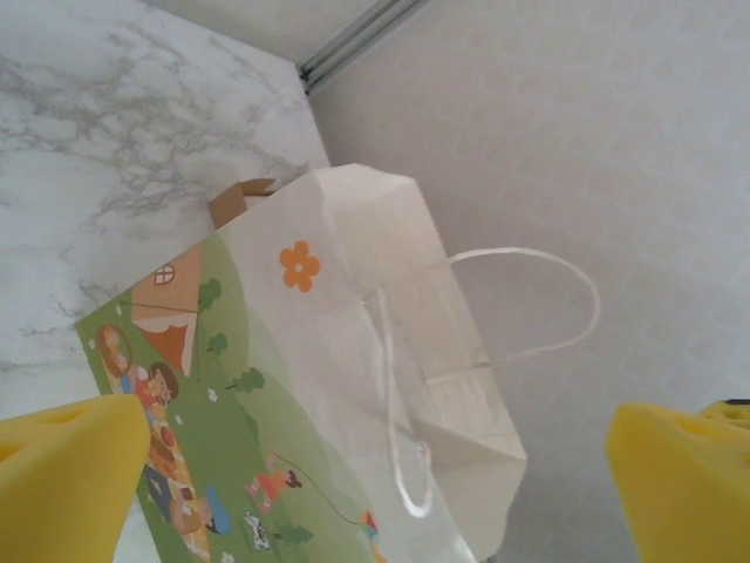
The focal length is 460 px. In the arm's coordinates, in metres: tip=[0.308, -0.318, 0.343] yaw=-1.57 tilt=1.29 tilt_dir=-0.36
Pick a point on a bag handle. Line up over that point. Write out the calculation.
Bag handle: pixel (417, 510)
Going straight down, the gripper lands: left of the picture
Gap right in the picture ≈ 0.133 m
Gap up in the picture ≈ 0.005 m
Picture right, in the arm's axes = (cos(yaw), sin(yaw)) = (cos(-1.57), sin(-1.57)) = (0.001, -1.000)
Picture up, in the arm's axes = (-sin(yaw), cos(yaw)) = (1.000, 0.001)
Move = gap right · picture right + gap up · picture up = 0.133 · (0.001, -1.000) + 0.005 · (1.000, 0.001) = (0.005, -0.133) m
New position = tip + move = (0.308, -0.318) + (0.005, -0.133) = (0.313, -0.451) m
Distance to move = √(0.005² + (-0.133)²) = 0.133 m
Already lined up (within 0.02 m)? 0.133 ≥ 0.02, so no
